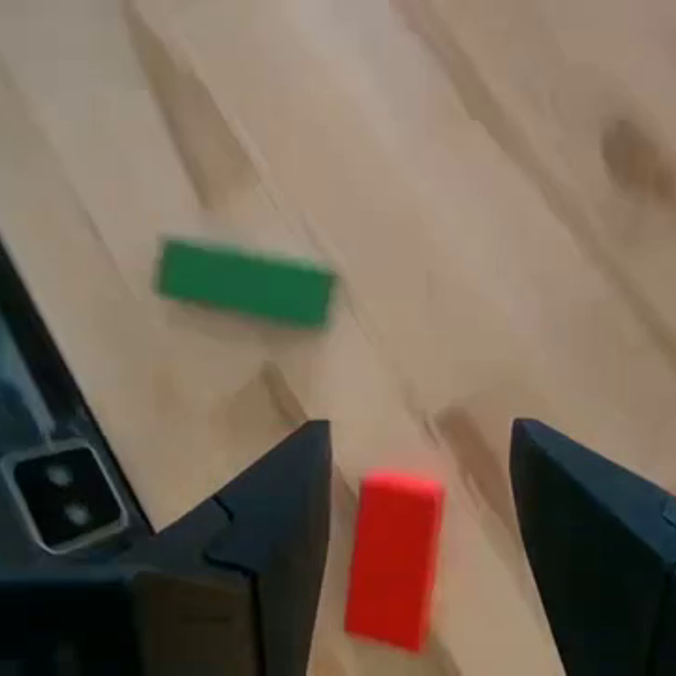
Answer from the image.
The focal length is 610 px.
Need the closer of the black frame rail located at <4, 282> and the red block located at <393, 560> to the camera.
the red block
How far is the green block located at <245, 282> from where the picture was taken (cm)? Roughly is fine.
25 cm
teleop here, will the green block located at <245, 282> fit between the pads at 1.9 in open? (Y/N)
Y
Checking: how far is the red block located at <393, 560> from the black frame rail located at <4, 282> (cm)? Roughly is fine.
23 cm
